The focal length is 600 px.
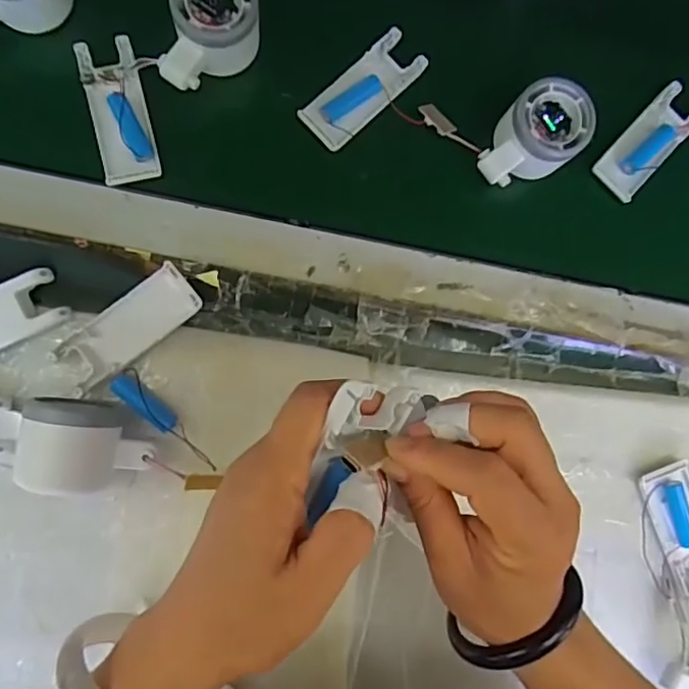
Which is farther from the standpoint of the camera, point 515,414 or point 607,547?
point 607,547

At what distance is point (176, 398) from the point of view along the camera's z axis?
1.366 ft

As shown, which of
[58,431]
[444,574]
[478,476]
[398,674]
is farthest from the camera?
[398,674]

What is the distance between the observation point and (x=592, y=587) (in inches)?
17.93

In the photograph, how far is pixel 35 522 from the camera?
40.1 centimetres

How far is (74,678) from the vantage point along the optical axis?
23.4 cm

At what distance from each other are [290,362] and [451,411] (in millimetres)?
192

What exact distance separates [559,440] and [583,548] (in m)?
0.087

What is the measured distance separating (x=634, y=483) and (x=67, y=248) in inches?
17.88

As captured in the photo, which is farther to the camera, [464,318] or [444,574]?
[464,318]

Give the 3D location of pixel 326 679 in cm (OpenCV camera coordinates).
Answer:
(-1.2, 23.2, 41.3)

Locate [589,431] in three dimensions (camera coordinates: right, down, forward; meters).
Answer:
(0.186, 0.066, 0.453)

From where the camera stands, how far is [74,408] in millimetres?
384

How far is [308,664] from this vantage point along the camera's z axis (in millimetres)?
408

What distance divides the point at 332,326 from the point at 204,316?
0.092 meters

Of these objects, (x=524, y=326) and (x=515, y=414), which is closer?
(x=515, y=414)

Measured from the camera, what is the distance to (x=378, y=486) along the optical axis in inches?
9.79

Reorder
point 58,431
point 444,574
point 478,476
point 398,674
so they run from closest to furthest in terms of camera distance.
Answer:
1. point 478,476
2. point 444,574
3. point 58,431
4. point 398,674

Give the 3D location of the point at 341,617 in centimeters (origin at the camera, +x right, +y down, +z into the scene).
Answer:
(-0.2, 19.1, 41.7)

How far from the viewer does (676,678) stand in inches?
16.84

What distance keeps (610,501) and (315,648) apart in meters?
0.246

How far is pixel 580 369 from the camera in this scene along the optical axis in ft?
1.520

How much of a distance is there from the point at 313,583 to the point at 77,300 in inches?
11.63
